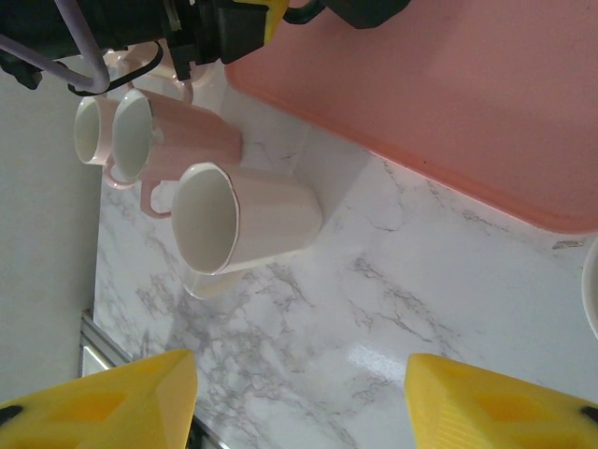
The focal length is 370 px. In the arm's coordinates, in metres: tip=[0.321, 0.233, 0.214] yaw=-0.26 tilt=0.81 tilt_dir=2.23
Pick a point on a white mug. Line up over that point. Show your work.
White mug: pixel (251, 220)
Where the gripper would land: (495, 287)
Offset right in the image ≈ -0.132 m
Offset up in the image ≈ 0.045 m
Image right, in the arm's axes = (cos(yaw), sin(yaw)) = (cos(-0.26), sin(-0.26)) = (0.966, -0.257)
Image up, in the arm's axes = (-sin(yaw), cos(yaw)) = (0.257, 0.966)
Move = offset right × image right + offset up × image up = -0.132 × (0.966, -0.257) + 0.045 × (0.257, 0.966) = (-0.116, 0.077) m
New position = tip + move = (0.321, 0.233) + (-0.116, 0.077) = (0.205, 0.310) m
Distance to move = √((-0.116)² + 0.077²) = 0.139 m
Lined up before the move (within 0.02 m)? 0.139 ≥ 0.02, so no
